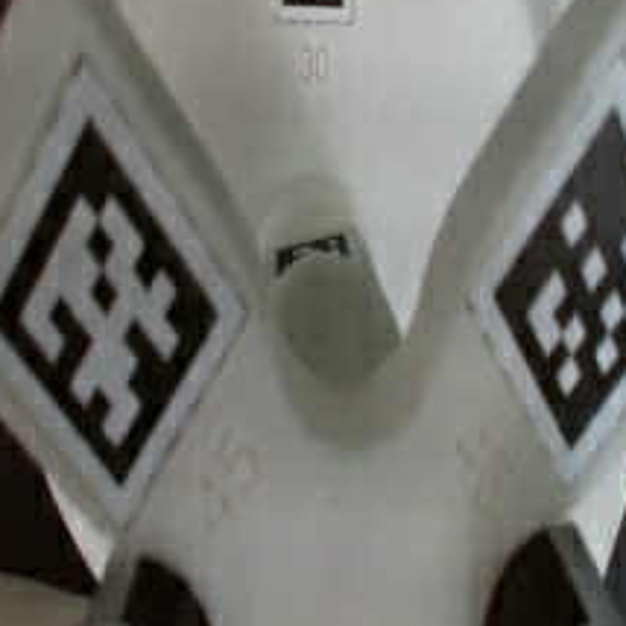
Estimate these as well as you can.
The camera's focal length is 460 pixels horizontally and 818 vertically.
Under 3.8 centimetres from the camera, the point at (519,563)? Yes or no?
No.
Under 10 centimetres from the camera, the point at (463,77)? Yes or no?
No.
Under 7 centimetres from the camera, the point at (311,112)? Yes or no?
No.
